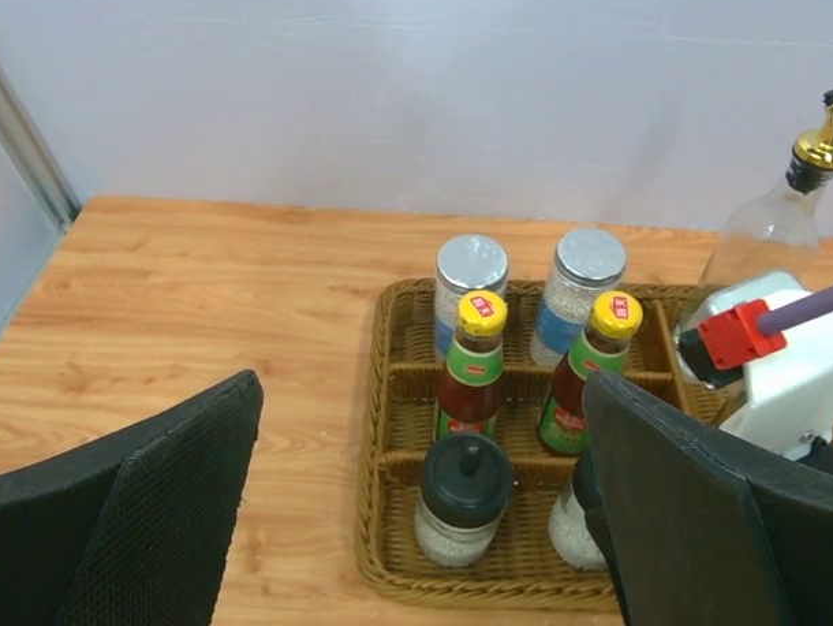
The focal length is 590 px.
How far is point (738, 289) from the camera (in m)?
0.225
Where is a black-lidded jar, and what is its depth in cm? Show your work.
Position in the image: (467, 472)
Opposite edges: (419, 494), (506, 507)
Span in pixels = sqrt((506 - 419)^2 + (507 - 494)^2) = 88 px
Physical span: about 5.8 cm
Distance = focal length * physical span / span in pixels = 590 * 5.8 / 88 = 38.9 cm
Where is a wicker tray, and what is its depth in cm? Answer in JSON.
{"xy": [531, 584], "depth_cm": 41.1}
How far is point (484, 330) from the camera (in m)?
0.386
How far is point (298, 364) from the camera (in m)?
0.597
